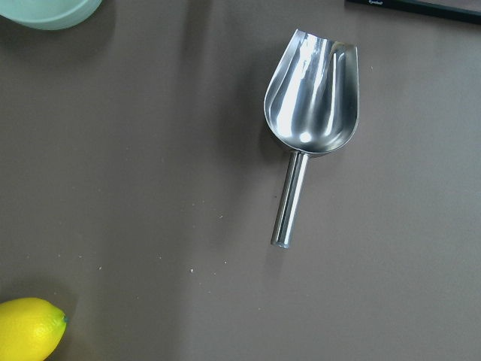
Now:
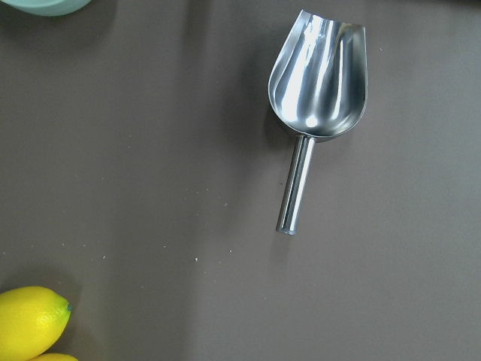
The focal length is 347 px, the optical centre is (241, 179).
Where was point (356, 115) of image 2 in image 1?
[348, 132]
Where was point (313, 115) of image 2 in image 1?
[306, 130]
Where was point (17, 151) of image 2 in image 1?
[14, 163]
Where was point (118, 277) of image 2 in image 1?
[114, 289]
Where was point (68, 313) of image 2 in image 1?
[64, 324]
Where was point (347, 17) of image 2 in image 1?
[340, 36]
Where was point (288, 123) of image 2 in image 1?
[282, 139]
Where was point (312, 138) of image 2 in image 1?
[306, 154]
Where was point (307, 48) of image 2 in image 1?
[302, 65]
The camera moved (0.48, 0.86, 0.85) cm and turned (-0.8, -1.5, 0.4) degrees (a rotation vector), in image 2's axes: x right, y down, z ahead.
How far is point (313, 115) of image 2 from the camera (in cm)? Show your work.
In image 1: (306, 130)
Lens distortion: small
Without the rotation = (306, 130) rotated by (0.8, 1.5, -0.4) degrees = (315, 124)
Parallax in y = 124 - 115 = 9 px, too small to triangulate
Estimated depth ~ 35.6 cm
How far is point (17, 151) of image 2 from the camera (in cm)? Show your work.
In image 1: (14, 163)
Lens distortion: small
Without the rotation = (14, 163) rotated by (0.8, 1.5, -0.4) degrees = (26, 160)
Parallax in x = 26 - 17 = 9 px, too small to triangulate
Estimated depth ~ 37.1 cm
